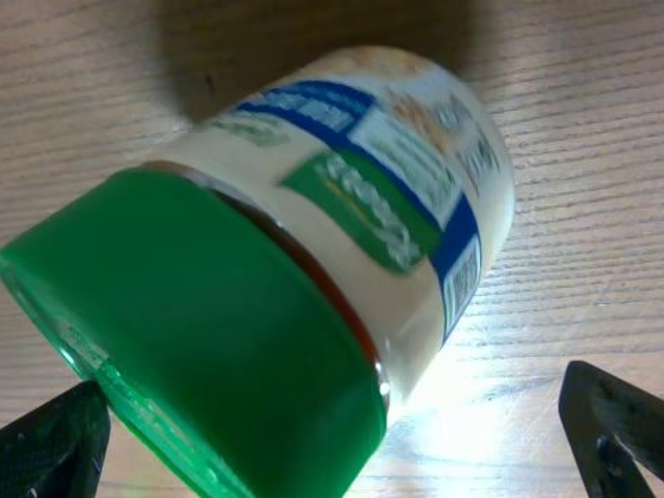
left/right shift for the ribbed green cap @ 183,316: 19 mm to the left.
EE-frame vertical error the ribbed green cap @ 183,316: 36 mm up.
